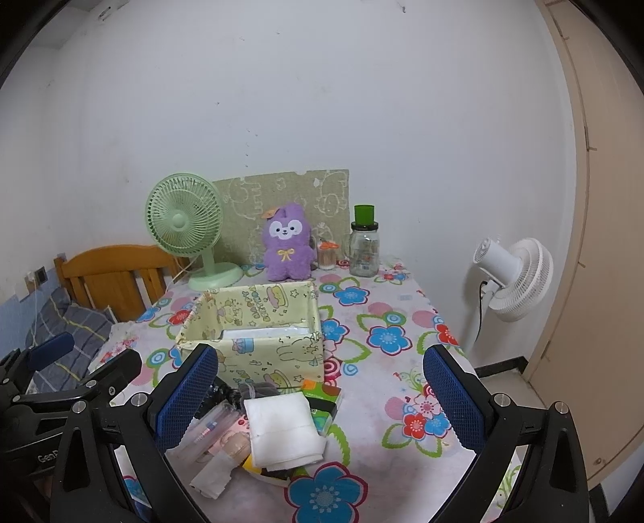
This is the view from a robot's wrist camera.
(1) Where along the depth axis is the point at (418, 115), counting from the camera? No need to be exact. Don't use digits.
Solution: sixty-one centimetres
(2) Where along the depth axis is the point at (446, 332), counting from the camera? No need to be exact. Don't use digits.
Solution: forty-two centimetres
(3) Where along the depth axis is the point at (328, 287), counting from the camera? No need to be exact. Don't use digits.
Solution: sixty-one centimetres
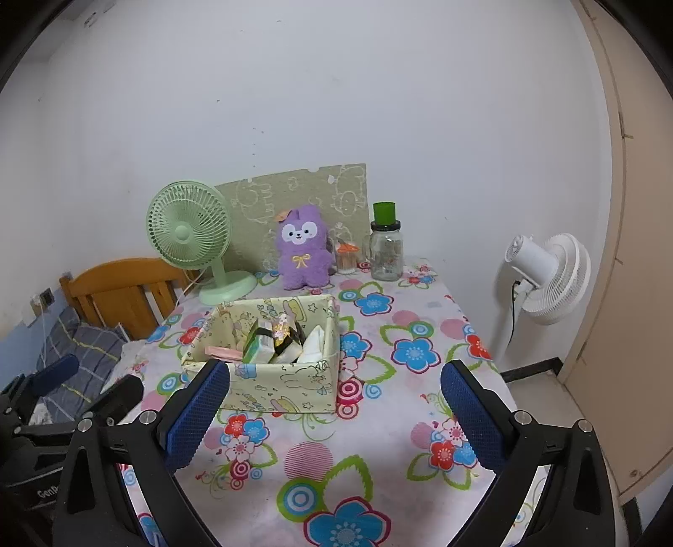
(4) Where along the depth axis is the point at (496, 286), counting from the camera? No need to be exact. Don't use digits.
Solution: seventy-nine centimetres
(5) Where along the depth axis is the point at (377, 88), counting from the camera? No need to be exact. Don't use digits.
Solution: fifty-three centimetres
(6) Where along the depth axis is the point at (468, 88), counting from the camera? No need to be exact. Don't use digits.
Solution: fifty-one centimetres
